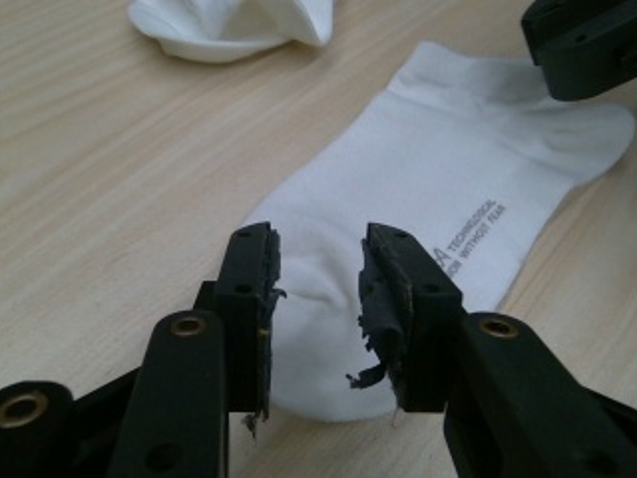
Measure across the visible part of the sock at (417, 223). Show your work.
Physical size ≈ 8.3 cm
Endpoints: (335, 141), (497, 303)
Size in the image = sqrt((497 - 335)^2 + (303 - 141)^2) = 229 px
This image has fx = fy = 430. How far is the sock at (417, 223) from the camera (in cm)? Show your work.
Depth = focal length * physical size / size in the image = 430 * 8.3 / 229 = 15.6 cm
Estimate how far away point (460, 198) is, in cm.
16.2
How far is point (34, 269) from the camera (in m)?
0.138
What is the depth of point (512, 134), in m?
0.181
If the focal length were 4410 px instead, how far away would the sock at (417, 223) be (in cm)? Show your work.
Depth = focal length * physical size / size in the image = 4410 * 8.3 / 229 = 159.8 cm
